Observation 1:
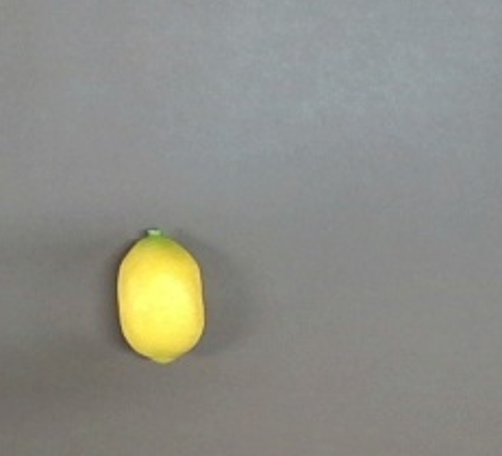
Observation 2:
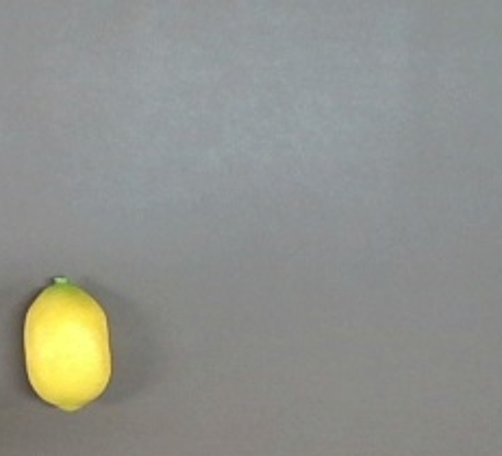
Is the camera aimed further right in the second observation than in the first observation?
yes
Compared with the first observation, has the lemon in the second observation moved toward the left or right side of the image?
left
